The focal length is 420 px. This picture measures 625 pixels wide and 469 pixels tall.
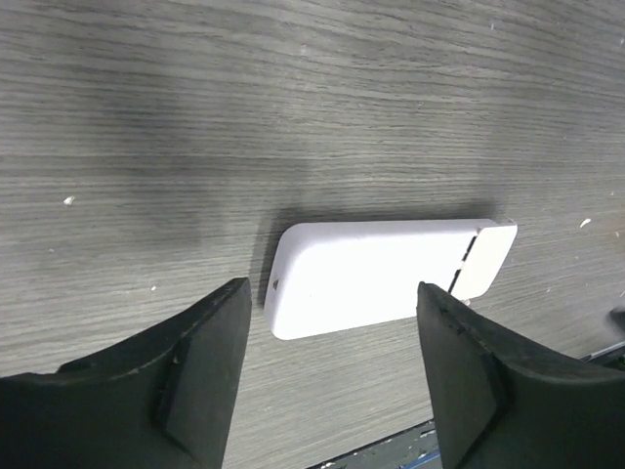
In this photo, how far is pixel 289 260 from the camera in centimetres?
16.7

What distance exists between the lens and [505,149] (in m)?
0.21

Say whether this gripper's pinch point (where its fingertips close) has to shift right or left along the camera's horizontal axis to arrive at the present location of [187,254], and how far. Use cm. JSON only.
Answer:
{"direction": "left", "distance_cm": 5.3}

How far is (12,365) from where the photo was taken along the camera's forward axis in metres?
0.15

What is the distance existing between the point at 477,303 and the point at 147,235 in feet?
0.73

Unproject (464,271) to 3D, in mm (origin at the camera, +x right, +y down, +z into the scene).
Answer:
(81, 20, 220)

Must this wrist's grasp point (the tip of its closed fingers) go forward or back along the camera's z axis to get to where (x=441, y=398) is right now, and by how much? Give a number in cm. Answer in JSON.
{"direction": "back", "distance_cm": 3.7}

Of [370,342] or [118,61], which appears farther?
[370,342]

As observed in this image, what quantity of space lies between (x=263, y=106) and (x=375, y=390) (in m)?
0.21

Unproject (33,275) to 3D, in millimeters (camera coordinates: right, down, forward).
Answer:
(-90, 13, 141)

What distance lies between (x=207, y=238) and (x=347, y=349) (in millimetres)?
119

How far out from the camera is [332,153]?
0.546ft

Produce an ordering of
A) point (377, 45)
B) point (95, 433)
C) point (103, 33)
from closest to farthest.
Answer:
point (95, 433)
point (103, 33)
point (377, 45)

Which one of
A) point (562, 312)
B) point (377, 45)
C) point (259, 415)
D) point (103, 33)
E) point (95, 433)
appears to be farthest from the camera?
point (562, 312)

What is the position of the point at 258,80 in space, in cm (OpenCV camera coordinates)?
(-1.7, -5.0, 13.9)

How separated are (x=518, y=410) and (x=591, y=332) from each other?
0.46 meters

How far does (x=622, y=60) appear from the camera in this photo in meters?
0.21

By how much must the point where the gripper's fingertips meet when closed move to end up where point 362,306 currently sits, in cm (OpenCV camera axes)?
(1.7, 1.5, 4.9)

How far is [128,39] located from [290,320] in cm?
11.8

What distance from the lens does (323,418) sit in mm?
273

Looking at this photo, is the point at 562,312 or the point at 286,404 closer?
the point at 286,404

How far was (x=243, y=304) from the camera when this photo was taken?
0.14 meters

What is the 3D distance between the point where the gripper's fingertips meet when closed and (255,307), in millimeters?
56

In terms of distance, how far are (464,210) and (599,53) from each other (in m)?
0.10

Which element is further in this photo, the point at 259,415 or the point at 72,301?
the point at 259,415

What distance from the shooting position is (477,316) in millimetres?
104

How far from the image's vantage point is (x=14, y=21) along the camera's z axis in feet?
0.35
